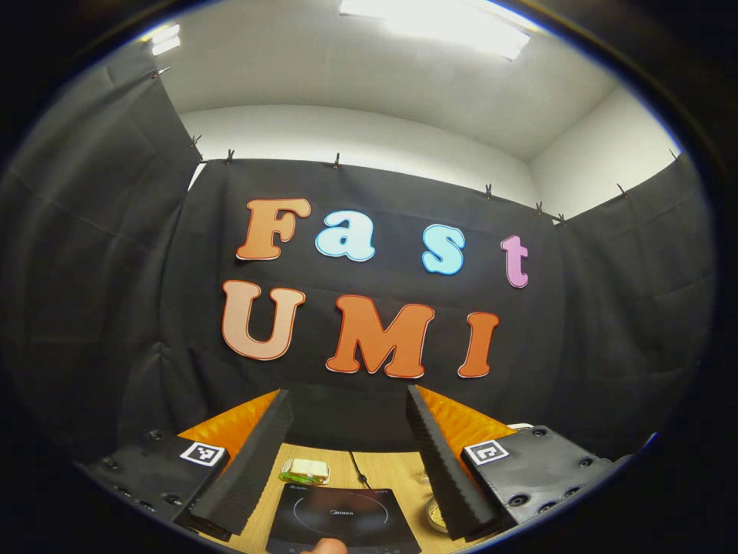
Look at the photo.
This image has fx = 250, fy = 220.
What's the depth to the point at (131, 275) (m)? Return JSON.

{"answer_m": 0.542}

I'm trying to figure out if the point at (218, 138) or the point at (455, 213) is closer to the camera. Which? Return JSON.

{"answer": "point at (455, 213)"}

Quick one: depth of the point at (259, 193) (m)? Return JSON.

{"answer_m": 1.001}

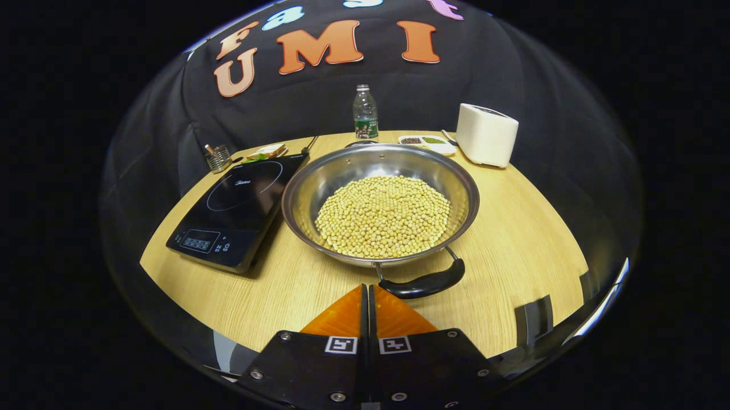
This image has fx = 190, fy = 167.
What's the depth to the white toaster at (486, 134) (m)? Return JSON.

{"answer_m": 0.318}

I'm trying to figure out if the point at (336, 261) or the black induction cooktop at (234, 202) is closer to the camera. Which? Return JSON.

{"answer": "point at (336, 261)"}

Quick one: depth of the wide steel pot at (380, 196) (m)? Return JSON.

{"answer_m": 0.273}

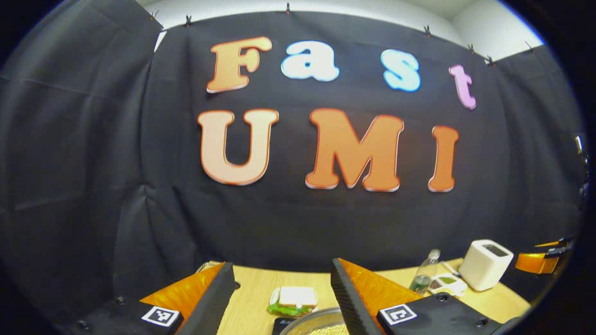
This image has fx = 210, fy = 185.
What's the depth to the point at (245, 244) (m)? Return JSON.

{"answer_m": 0.757}

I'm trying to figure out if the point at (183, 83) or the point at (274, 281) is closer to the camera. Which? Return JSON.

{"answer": "point at (274, 281)"}

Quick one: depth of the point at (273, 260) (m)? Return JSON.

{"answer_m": 0.766}

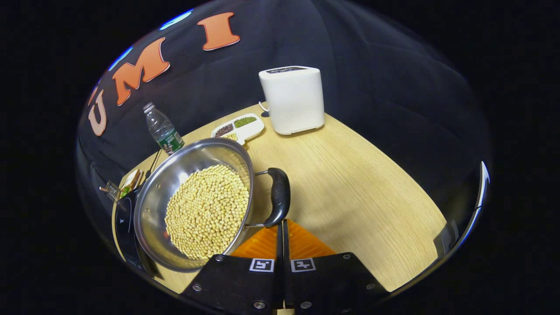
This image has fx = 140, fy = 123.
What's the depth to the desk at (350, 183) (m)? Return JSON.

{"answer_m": 0.186}

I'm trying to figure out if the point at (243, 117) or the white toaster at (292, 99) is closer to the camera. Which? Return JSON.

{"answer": "white toaster at (292, 99)"}

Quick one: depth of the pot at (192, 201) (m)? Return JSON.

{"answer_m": 0.212}

